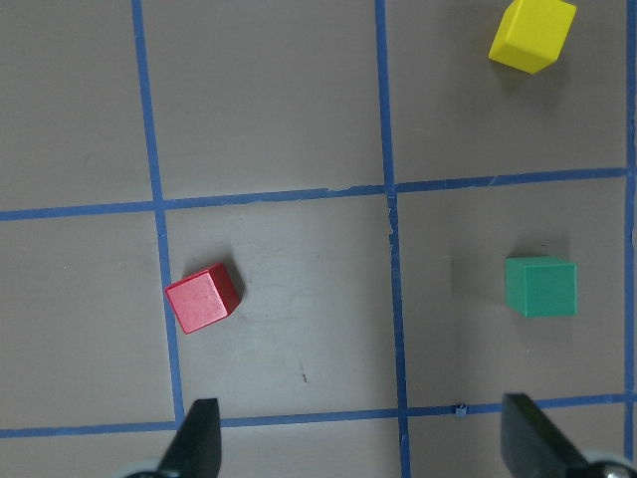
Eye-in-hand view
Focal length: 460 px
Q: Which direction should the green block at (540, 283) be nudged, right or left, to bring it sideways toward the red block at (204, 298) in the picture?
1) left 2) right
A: 1) left
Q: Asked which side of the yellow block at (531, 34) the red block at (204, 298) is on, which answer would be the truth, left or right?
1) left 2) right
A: 1) left
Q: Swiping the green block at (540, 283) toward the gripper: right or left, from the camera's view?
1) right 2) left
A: 2) left
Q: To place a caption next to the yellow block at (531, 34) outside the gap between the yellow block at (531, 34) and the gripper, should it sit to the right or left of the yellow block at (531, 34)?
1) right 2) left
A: 1) right
